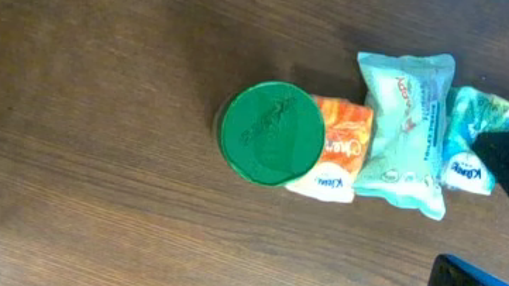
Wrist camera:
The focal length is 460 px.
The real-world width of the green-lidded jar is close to 6 centimetres.
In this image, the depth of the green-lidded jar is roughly 29 centimetres.
